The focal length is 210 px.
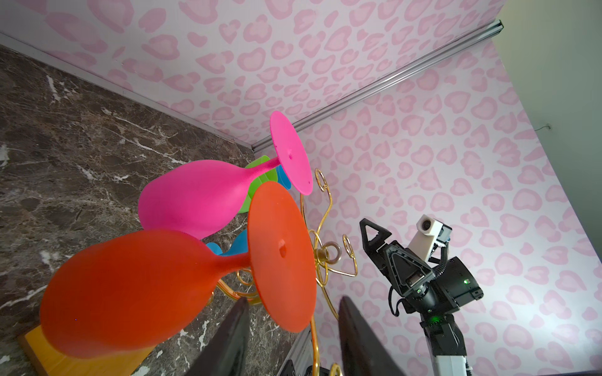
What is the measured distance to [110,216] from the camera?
1.143 feet

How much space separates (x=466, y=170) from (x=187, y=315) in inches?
35.50

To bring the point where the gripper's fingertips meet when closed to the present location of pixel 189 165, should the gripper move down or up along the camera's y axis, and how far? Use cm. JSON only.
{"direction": "up", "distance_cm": 7.2}

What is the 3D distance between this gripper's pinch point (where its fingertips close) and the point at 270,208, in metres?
0.048

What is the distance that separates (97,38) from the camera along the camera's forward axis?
0.362 meters

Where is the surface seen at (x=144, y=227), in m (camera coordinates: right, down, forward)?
(-0.148, 0.036, 0.210)

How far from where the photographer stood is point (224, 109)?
2.175 ft

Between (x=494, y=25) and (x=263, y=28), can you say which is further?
(x=494, y=25)

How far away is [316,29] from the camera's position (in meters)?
0.503

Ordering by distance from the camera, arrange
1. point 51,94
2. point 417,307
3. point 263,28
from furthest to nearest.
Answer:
point 263,28
point 417,307
point 51,94

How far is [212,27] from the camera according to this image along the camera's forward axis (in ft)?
1.359

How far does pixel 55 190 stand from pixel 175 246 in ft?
0.984

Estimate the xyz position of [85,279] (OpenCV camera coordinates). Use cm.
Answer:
(-12.7, 5.3, 12.9)

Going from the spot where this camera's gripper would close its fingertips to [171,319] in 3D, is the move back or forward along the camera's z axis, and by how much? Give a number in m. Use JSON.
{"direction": "forward", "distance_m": 0.039}

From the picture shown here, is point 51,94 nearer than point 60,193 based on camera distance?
No

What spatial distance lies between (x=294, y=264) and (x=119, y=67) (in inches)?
20.90

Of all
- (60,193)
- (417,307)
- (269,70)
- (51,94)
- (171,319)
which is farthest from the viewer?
(269,70)

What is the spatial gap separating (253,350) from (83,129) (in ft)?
1.893

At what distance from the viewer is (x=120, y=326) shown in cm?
12.5

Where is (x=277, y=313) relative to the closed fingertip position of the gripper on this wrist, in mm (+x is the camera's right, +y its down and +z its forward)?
(-6, 0, -2)

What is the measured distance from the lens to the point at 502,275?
0.683 metres

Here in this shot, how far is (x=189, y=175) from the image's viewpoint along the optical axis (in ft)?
0.672

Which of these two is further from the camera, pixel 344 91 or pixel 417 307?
pixel 344 91

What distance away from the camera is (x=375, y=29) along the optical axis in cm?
56.6

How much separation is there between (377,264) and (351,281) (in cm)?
46.5

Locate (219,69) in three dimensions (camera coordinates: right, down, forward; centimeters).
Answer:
(-17.9, -27.0, 51.2)

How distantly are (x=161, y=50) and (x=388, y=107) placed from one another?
74.1 centimetres
